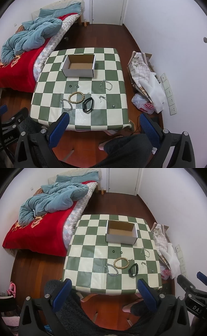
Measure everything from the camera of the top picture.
The estimated depth of the checked table at [115, 116] from the camera is 14.9 inches.
Measured from the camera, the open box at [79, 72] is 17.6 inches away.
The distance between the lens and the surface at [175, 101] is 21.9 inches.
A straight line from the surface at [175, 101] to the open box at [79, 72] would be 33.2 inches long.
In camera coordinates, the surface at [158, 114] has a depth of 30.8 inches.
The surface at [71, 73] and the checked table at [115, 116] are 13.0 inches apart.
Of the surface at [71, 73] and the surface at [150, 130], the shallower in depth is the surface at [150, 130].
